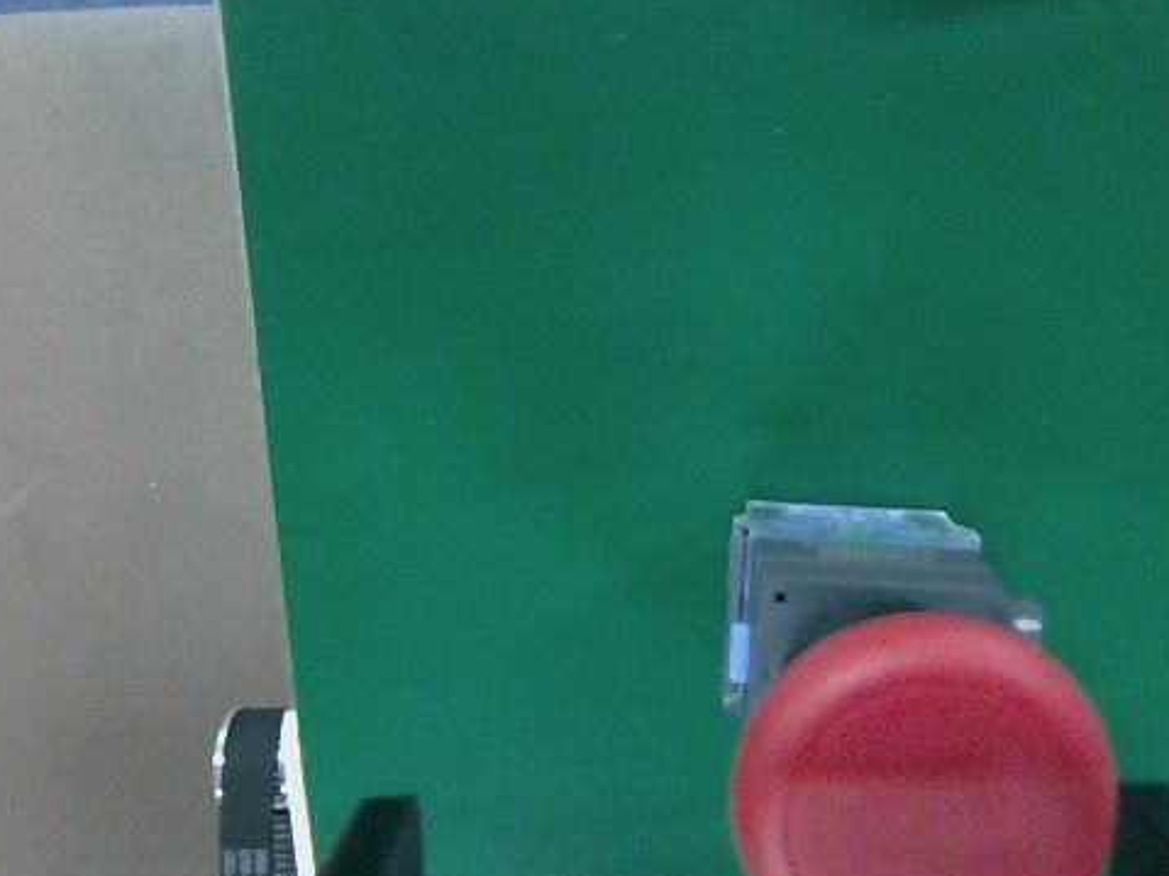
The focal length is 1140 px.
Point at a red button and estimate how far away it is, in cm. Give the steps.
Pixel: (923, 784)
Edge pixels: (733, 799), (1114, 799)
Apparent size = 1114 - 733 = 381 px
Physical size ≈ 4.4 cm
Distance from the camera = focal length * physical size / apparent size = 1140 * 4.4 / 381 = 13.2 cm
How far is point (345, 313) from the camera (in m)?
0.176
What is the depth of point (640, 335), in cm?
17.8
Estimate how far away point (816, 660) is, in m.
0.134
